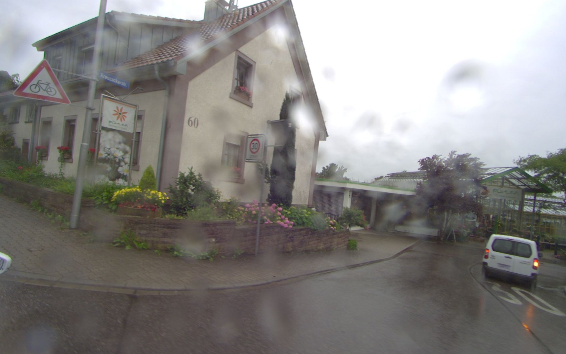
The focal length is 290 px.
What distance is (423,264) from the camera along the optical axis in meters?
12.8

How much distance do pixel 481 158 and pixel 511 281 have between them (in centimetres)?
1307

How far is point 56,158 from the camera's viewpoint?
40.6ft

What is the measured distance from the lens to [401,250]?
1584cm

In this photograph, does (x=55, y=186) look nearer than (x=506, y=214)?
Yes

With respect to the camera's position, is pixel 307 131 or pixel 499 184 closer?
pixel 307 131

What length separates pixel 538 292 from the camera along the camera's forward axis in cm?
1073

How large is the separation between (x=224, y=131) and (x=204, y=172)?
1.61 metres

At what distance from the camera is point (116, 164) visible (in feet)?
26.2

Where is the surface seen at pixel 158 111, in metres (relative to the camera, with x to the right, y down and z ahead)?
(-3.75, -2.11, 8.65)

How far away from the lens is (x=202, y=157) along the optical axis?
9298 millimetres

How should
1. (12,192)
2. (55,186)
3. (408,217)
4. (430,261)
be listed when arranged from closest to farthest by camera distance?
(55,186)
(12,192)
(430,261)
(408,217)

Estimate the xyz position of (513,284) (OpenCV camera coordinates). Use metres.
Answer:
(8.90, 3.72, 11.27)

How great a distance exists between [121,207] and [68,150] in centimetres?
778

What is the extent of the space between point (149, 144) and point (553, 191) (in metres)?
31.4

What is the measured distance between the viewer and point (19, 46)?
15.7ft

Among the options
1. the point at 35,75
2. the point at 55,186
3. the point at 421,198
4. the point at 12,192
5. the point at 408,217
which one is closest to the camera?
the point at 35,75

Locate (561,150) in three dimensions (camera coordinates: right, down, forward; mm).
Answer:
(23112, -2763, 24248)

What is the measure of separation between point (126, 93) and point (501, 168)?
29.4 meters

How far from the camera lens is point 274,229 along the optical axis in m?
8.01

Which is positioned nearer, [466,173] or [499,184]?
[466,173]

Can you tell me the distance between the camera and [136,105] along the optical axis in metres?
8.29

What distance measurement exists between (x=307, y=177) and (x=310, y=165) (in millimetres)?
658
